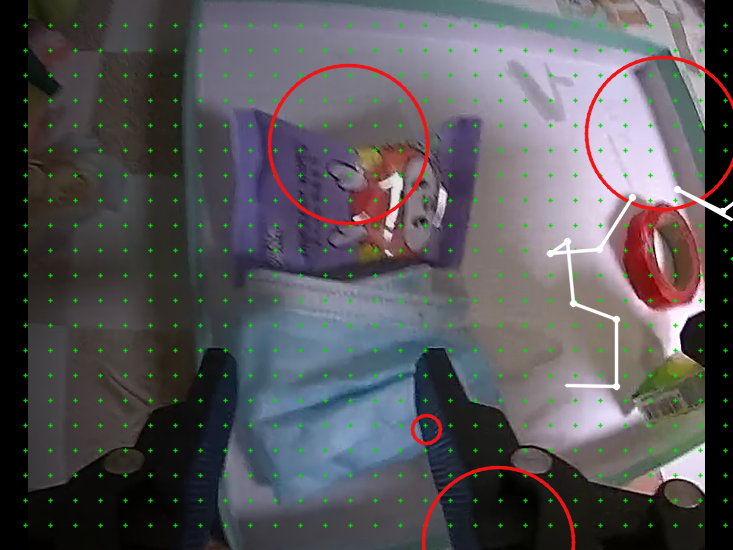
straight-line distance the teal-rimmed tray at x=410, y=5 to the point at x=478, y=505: 223 mm
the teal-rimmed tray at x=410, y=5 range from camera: 227 mm
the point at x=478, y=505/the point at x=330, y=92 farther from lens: the point at x=330, y=92
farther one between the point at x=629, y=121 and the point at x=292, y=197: the point at x=629, y=121
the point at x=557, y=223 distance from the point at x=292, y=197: 136 mm
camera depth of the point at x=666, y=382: 193 mm
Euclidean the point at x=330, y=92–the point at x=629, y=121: 190 mm
